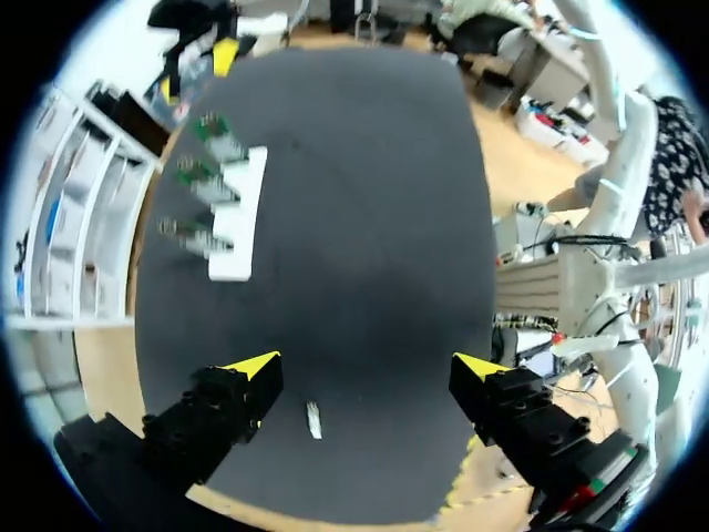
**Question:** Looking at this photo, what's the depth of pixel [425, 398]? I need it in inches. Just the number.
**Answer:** 11.7

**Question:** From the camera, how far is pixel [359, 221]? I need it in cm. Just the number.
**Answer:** 33.4

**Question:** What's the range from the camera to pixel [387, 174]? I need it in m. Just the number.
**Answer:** 0.346

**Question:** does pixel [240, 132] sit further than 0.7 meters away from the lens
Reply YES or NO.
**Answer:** NO

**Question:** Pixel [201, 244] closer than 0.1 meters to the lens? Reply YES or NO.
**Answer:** NO

